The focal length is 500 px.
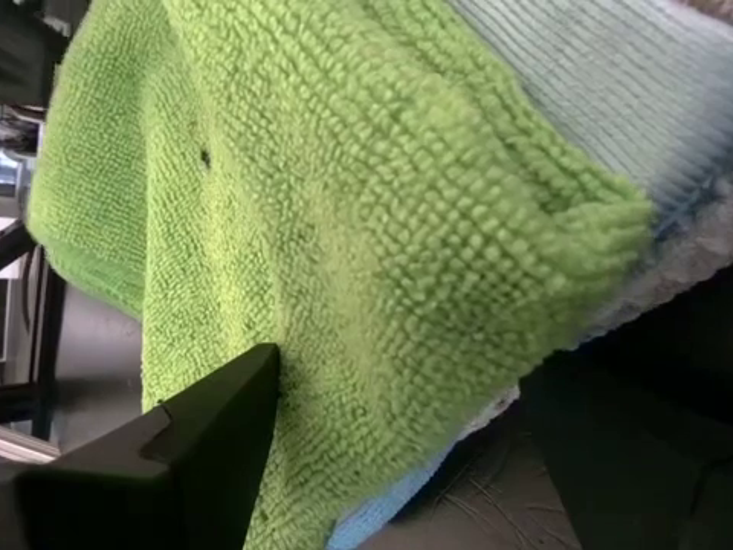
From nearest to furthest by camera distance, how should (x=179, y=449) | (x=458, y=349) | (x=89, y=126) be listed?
(x=179, y=449)
(x=458, y=349)
(x=89, y=126)

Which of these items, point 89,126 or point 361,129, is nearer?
point 361,129

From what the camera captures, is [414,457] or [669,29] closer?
[669,29]

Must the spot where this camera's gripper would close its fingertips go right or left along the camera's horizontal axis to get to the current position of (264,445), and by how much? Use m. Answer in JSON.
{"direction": "left", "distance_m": 0.026}

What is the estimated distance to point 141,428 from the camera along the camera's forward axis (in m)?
0.07

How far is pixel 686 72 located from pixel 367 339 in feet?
0.20

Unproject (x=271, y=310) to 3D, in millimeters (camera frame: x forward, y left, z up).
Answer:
(109, 21, -8)

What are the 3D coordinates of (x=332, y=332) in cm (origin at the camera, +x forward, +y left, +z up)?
(9.7, 0.7, -1.1)

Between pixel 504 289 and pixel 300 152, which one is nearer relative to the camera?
pixel 504 289

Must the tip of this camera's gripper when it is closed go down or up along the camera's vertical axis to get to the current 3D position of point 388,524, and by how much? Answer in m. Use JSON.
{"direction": "down", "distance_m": 0.047}

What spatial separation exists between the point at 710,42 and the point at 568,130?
2.0 centimetres

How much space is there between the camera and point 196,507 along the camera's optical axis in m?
0.06

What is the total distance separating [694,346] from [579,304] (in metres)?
0.03

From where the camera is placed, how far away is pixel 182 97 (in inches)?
5.28

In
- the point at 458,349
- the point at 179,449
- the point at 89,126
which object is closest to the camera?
the point at 179,449

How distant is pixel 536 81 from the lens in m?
0.08

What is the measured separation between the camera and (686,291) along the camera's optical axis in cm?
8.2

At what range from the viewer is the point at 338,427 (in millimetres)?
97

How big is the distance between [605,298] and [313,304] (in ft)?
0.17

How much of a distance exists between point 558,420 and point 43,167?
16.4cm

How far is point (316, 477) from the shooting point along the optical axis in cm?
10.1

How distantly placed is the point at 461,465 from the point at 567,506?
0.03 meters

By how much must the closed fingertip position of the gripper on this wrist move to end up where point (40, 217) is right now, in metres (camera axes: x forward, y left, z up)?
(0.050, 0.115, 0.038)

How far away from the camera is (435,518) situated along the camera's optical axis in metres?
0.12

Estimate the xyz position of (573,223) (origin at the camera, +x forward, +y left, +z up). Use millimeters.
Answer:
(71, -29, 7)

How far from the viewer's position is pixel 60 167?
152mm

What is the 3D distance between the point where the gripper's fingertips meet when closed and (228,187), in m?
0.06
